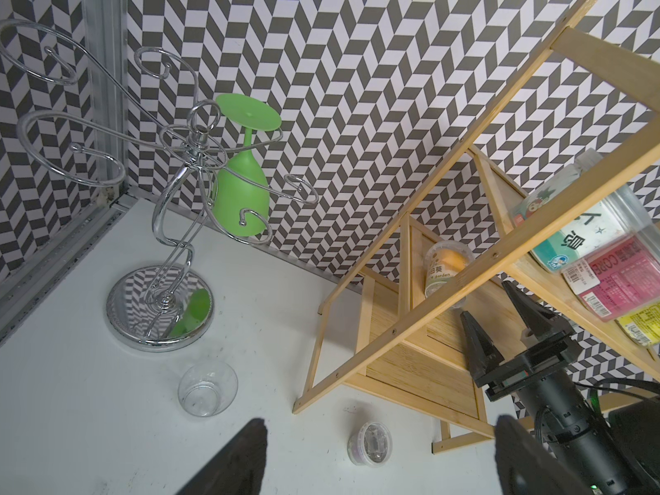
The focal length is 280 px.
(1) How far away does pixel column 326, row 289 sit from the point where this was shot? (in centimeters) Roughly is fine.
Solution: 71 centimeters from the camera.
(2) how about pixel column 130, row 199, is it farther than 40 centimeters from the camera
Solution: Yes
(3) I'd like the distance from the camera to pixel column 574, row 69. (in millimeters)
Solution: Pixel column 574, row 69 sits about 388 millimeters away.
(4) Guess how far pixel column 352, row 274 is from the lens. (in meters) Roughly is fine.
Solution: Depth: 0.55 meters.
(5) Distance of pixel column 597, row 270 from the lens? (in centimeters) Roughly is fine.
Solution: It's 25 centimeters away.
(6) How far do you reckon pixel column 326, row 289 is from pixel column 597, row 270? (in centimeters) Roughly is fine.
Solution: Straight line: 55 centimeters.
